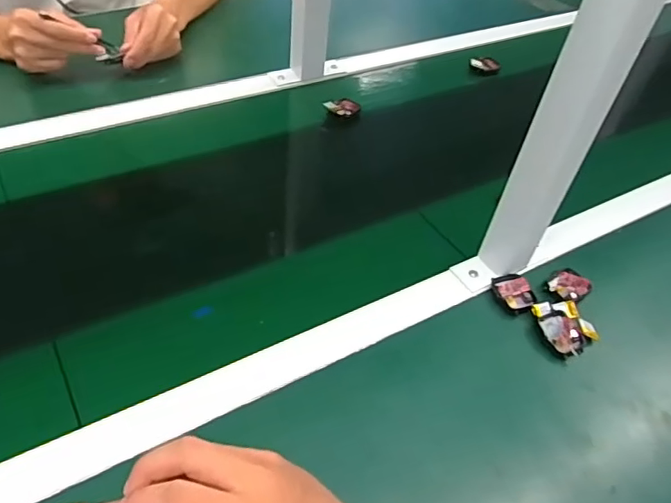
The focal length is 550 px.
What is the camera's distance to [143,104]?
76.5 centimetres

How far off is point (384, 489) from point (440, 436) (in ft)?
0.20

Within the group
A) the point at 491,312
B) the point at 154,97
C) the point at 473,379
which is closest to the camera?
the point at 473,379

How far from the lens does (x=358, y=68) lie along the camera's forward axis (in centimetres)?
83.4

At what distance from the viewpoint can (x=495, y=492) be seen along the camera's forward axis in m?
0.43

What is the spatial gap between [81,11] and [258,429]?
2.781 ft

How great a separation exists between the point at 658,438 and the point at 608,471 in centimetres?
6.2

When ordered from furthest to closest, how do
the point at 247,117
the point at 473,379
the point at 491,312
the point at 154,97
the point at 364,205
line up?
the point at 364,205 > the point at 247,117 > the point at 154,97 > the point at 491,312 > the point at 473,379

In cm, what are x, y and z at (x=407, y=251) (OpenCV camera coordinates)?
(7.2, 0.0, 55.1)

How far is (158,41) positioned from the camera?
0.76 m

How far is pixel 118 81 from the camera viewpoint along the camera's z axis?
2.567 ft

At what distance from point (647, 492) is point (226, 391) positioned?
35.6 centimetres

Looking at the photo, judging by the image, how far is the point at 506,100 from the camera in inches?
33.36

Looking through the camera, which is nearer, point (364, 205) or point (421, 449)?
point (421, 449)

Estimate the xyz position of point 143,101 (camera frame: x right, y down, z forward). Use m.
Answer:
(-0.269, -0.210, 0.767)

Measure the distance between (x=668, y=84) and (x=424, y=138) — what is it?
0.56 m

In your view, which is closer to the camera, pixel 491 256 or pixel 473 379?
pixel 473 379

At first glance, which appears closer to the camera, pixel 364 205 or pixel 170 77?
pixel 170 77

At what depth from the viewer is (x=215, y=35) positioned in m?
0.95

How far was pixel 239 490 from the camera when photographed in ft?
0.98

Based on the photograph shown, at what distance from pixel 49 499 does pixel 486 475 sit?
13.02 inches

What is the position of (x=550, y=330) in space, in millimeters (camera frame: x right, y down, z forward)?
(205, 75, 526)

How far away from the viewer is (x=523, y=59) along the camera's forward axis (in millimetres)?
846
